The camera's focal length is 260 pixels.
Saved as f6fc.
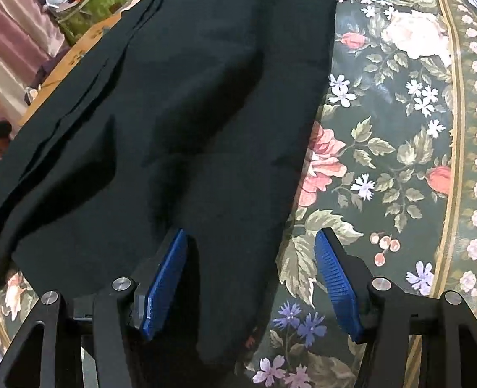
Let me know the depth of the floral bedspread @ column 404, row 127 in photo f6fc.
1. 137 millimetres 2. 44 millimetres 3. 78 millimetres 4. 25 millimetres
1

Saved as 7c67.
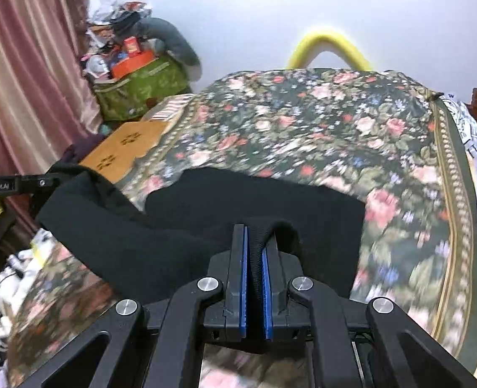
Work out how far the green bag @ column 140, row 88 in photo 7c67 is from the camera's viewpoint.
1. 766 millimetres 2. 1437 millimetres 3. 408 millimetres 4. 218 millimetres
2

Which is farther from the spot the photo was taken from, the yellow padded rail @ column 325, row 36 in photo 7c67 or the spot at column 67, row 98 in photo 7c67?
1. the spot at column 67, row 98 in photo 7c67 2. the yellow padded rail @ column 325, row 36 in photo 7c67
1

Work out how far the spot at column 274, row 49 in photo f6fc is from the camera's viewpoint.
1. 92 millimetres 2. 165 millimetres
2

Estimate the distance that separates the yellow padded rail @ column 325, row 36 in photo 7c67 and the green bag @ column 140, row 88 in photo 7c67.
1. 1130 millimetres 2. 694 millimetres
1

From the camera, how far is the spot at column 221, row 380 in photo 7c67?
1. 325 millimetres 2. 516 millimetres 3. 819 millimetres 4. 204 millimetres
4

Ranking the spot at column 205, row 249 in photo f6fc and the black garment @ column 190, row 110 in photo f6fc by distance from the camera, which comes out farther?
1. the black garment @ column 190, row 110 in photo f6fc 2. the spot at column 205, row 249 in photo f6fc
1

